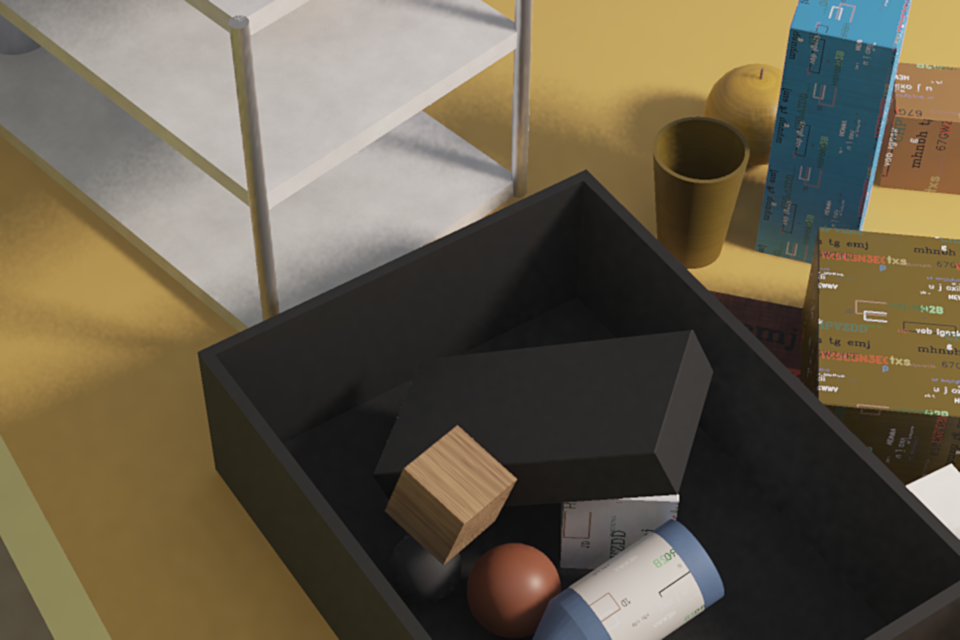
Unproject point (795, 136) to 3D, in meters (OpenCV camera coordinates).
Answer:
(0.219, -0.127, 1.381)

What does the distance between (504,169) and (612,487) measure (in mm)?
388

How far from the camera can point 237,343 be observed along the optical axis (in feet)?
4.10

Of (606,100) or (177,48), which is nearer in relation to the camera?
(177,48)

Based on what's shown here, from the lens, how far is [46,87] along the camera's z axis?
1570mm

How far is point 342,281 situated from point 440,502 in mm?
314

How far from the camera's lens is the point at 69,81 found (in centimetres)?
157.5

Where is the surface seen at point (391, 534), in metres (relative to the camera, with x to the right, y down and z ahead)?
(-0.058, 0.140, 1.296)

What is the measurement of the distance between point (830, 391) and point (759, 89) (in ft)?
1.03

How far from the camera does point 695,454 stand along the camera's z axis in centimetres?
134.2

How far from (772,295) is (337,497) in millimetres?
359

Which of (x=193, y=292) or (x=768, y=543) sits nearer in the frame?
(x=768, y=543)

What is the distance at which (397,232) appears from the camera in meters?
1.47

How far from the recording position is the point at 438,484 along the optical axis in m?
1.16

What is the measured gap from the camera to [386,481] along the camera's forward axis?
4.115 feet

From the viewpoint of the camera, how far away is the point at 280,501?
122.6 centimetres
